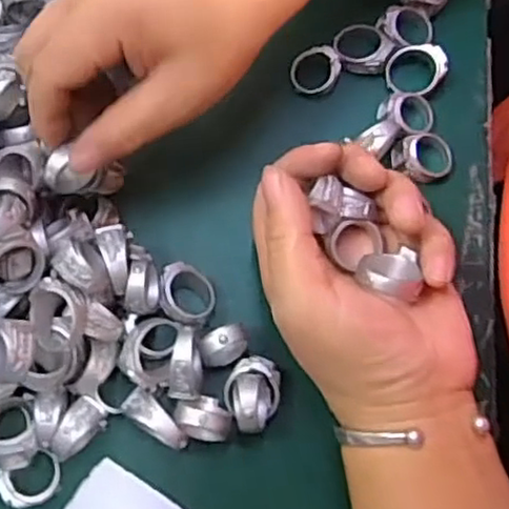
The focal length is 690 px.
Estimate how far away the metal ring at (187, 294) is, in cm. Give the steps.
Opposite edges: (186, 263), (186, 325)
True span ≈ 2.9 cm
Span in the image = 325 - 263 = 62 px
Distance from the camera = focal length · true span / span in the image = 690 · 2.9 / 62 = 32.3 cm
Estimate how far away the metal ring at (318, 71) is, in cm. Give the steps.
Opposite edges: (289, 71), (341, 71)
True span ≈ 2.7 cm
Span in the image = 341 - 289 = 52 px
Distance from the camera = focal length · true span / span in the image = 690 · 2.7 / 52 = 35.8 cm
